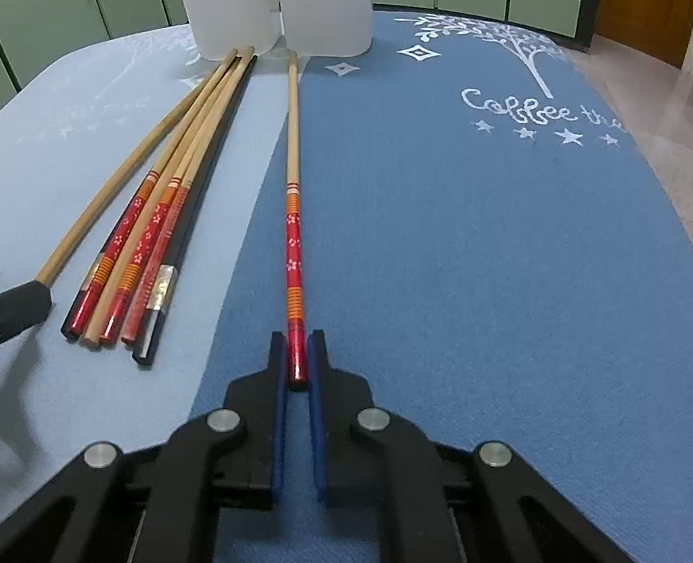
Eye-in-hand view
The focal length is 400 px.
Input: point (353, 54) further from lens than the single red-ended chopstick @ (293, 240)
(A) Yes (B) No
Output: (A)
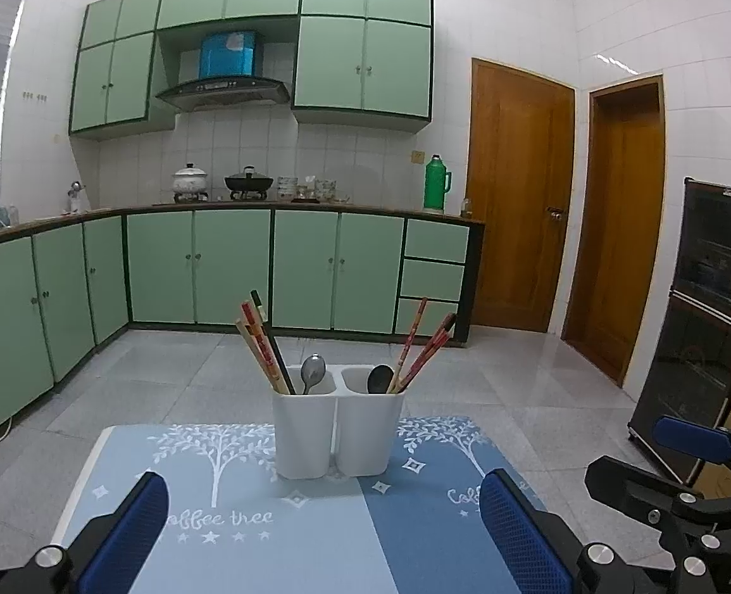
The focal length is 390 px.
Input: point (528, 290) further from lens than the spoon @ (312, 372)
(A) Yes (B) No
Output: (A)
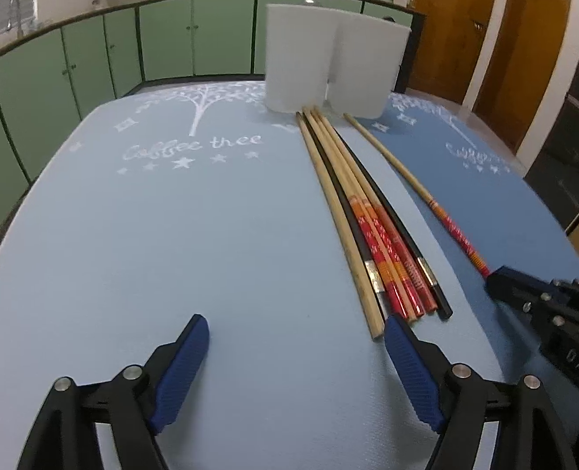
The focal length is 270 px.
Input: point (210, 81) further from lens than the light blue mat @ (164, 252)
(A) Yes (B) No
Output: (A)
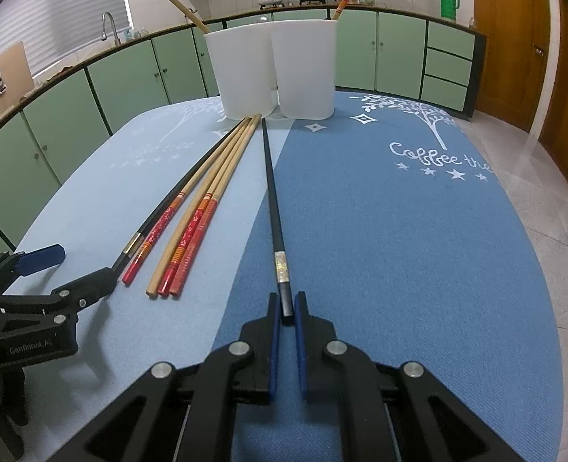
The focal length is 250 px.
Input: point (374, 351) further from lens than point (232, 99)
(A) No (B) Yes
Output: (A)
